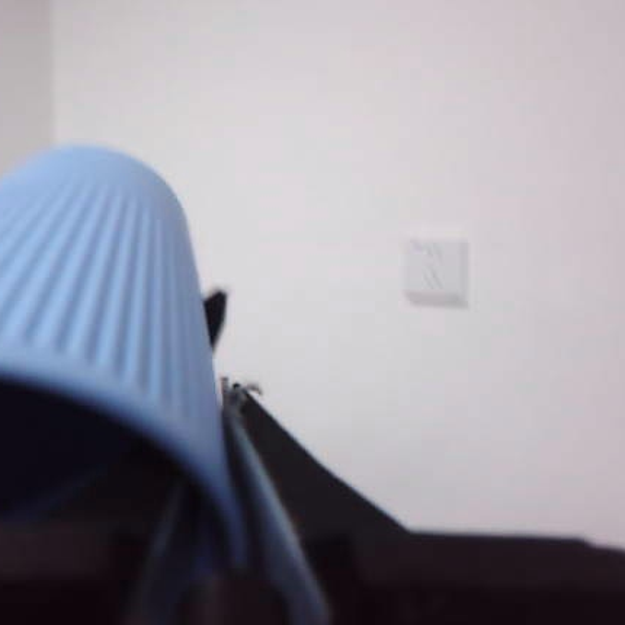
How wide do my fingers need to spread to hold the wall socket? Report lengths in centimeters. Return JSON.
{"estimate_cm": 8.5}
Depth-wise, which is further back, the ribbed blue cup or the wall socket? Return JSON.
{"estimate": "wall socket"}
